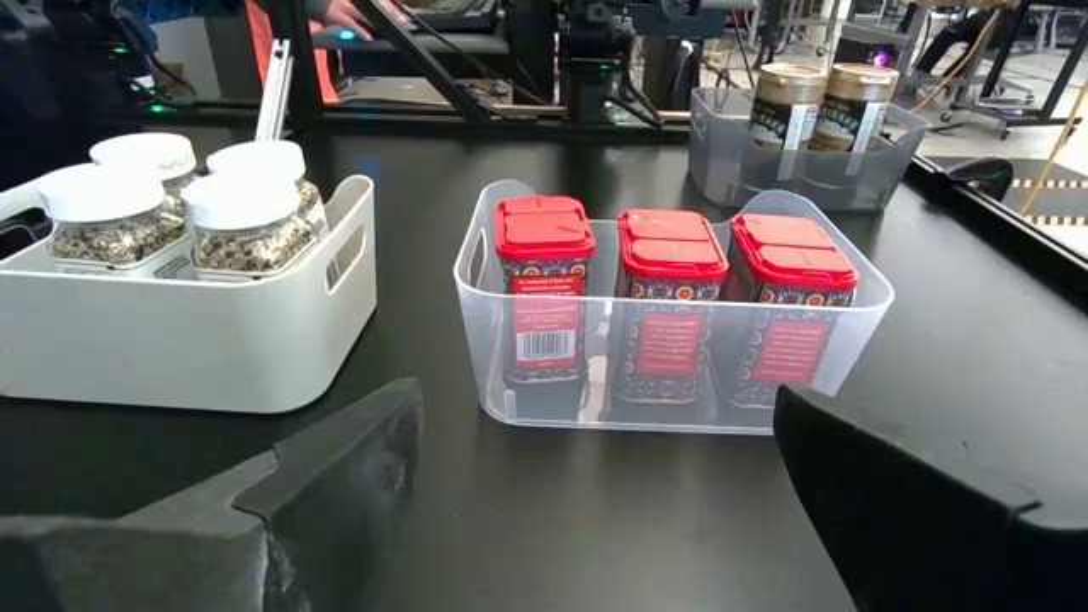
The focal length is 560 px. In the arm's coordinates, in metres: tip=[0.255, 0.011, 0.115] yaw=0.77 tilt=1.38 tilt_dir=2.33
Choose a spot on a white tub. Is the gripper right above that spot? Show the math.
White tub: at (206, 351)
Spot straight below the gripper: below the image
Error right in the image ≈ -0.158 m
Error up in the image ≈ 0.110 m
Image right, in the arm's axes = (cos(yaw), sin(yaw)) = (cos(0.77), sin(0.77)) = (0.718, 0.696)
Image up, in the arm's axes = (-sin(yaw), cos(yaw)) = (-0.696, 0.718)
Move = error right · image right + error up · image up = -0.158 · (0.718, 0.696) + 0.110 · (-0.696, 0.718) = (-0.190, -0.031) m
New position = tip + move = (0.255, 0.011) + (-0.190, -0.031) = (0.065, -0.020) m
Length of the move = √((-0.190)² + (-0.031)²) = 0.193 m
Lined up (within 0.02 m)? 0.193 ≥ 0.02, so no
